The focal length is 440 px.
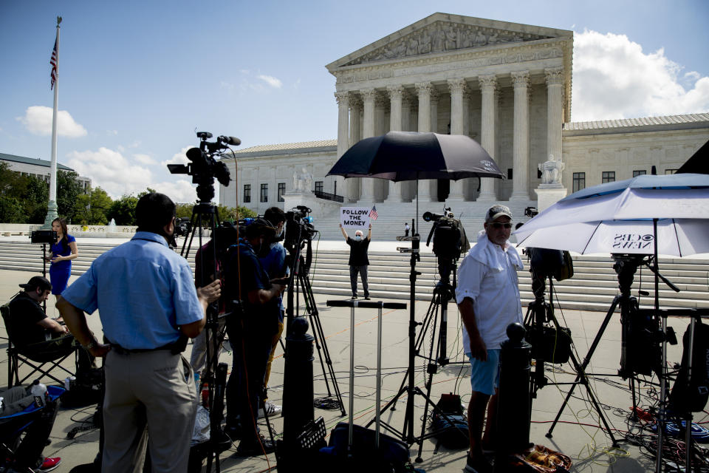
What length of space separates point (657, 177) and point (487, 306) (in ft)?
5.72

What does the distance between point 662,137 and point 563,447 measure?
1673 inches

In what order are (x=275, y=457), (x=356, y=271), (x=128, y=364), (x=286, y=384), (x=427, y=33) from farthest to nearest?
(x=427, y=33) > (x=356, y=271) > (x=275, y=457) > (x=286, y=384) > (x=128, y=364)

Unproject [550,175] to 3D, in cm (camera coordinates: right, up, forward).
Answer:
(1313, 408, 2977)

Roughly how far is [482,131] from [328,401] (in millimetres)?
35808

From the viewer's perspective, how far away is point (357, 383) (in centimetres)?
550

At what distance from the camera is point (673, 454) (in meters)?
3.51

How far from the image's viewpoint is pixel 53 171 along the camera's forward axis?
26.0 meters

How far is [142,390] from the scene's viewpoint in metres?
2.37

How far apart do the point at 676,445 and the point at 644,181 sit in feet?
7.63

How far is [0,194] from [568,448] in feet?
250

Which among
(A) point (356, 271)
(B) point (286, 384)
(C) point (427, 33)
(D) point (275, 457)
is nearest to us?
(B) point (286, 384)

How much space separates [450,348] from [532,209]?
3632 mm

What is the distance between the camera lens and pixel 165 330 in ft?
8.04

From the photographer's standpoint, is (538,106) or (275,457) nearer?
(275,457)

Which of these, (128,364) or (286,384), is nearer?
(128,364)

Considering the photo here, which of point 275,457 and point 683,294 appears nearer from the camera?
point 275,457

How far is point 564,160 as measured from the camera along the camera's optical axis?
40.8 meters

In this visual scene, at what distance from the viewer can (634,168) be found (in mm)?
38812

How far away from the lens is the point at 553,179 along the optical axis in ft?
97.4

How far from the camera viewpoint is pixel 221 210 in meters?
50.0

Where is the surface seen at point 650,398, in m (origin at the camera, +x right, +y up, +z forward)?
(3.36, -1.84, 5.05)

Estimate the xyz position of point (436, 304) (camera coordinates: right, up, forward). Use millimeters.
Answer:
(1006, -825, 5430)
